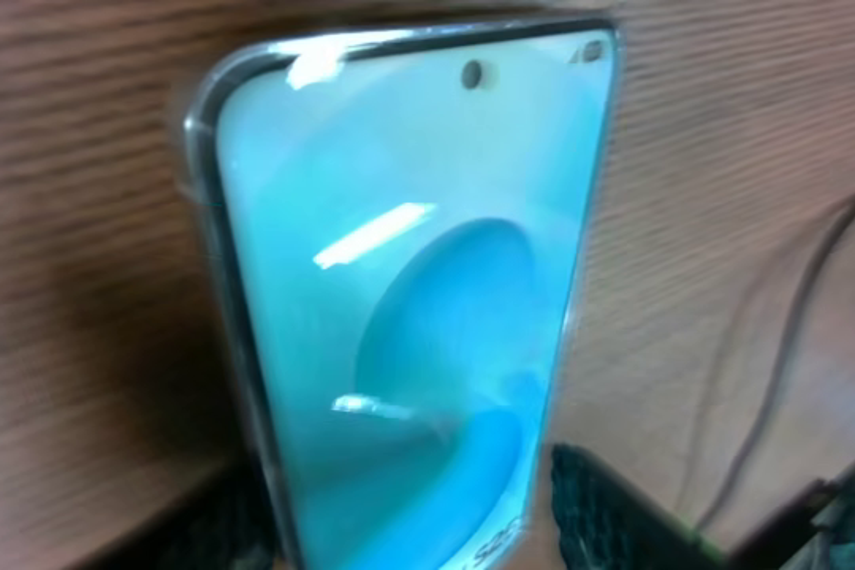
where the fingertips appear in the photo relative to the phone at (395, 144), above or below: below
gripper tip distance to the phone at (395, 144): 5.9 centimeters
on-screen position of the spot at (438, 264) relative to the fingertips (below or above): above
